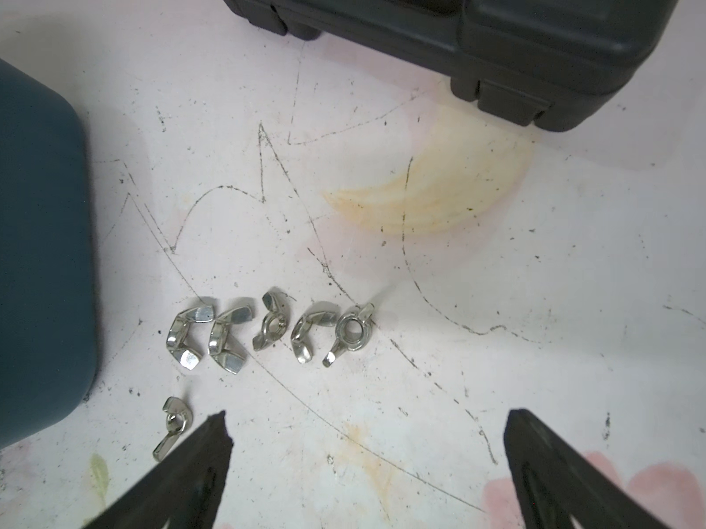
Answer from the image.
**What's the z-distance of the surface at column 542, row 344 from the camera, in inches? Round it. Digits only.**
6

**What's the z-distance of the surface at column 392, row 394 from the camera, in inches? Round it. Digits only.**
7

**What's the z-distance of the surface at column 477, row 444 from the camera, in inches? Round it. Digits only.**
6

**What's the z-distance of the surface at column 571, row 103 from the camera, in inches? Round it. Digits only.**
5

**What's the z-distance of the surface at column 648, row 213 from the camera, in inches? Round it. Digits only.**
6

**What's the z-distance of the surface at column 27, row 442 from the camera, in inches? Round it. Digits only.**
9

